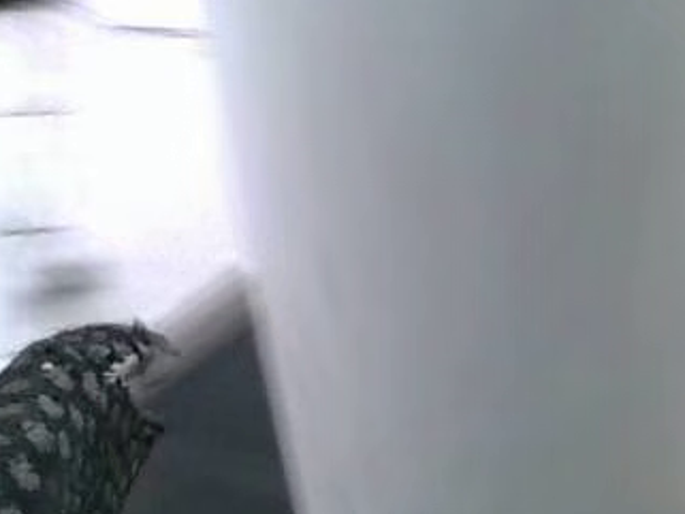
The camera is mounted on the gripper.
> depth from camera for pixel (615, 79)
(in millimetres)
Roughly 39 mm
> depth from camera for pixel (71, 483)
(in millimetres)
Roughly 69 mm
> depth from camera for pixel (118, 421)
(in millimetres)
Roughly 80 mm
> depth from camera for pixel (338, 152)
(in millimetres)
Roughly 44 mm
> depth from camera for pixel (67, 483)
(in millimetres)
Roughly 69 mm
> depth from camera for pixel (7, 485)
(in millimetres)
Roughly 63 mm
